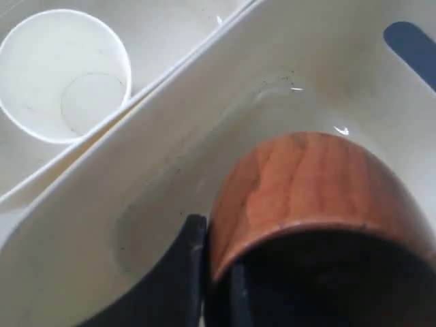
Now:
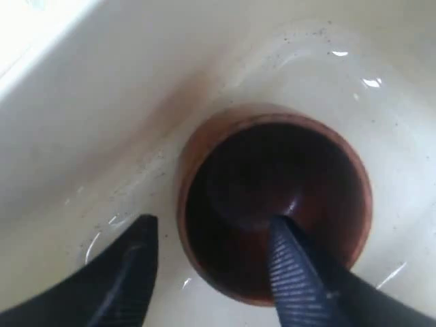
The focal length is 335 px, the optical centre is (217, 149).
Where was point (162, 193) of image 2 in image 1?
[179, 183]
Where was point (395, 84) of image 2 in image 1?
[335, 111]
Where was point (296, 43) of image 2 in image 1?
[271, 84]
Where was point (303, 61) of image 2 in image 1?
[276, 96]
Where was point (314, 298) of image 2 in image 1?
on the gripper
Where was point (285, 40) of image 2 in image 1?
[264, 82]
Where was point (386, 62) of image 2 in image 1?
[328, 97]
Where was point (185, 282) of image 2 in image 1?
hidden
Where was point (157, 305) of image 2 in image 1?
hidden
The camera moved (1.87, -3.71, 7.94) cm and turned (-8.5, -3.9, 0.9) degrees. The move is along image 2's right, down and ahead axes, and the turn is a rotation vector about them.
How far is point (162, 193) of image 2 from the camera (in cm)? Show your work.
Same point in image 1: (179, 183)
Lens distortion: small
Corrected for the turn = (179, 183) rotated by (8.5, 3.9, -0.9) degrees = (202, 134)
Parallax in y = 134 - 193 = -59 px
Pixels from centre = 134 - 149 = -15 px
Depth = (focal length * move down - pixels from centre * move ahead) / parallax = (335 * (-3.71) - (-15) * 7.94) / (-59) = (-1242.85 - (-119.1)) / (-59) = -1123.75 / (-59) = 19.0 cm
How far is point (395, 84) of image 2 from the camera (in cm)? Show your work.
Same point in image 1: (335, 111)
Lens distortion: small
Corrected for the turn = (335, 111) rotated by (8.5, 3.9, -0.9) degrees = (364, 55)
Parallax in x = 364 - 395 = -31 px
Pixels from centre = 364 - 217 = 147 px
Depth = (focal length * move right - pixels from centre * move ahead) / parallax = (335 * 1.87 - 147 * 7.94) / (-31) = (626.45 - 1167.18) / (-31) = -540.73 / (-31) = 17.4 cm
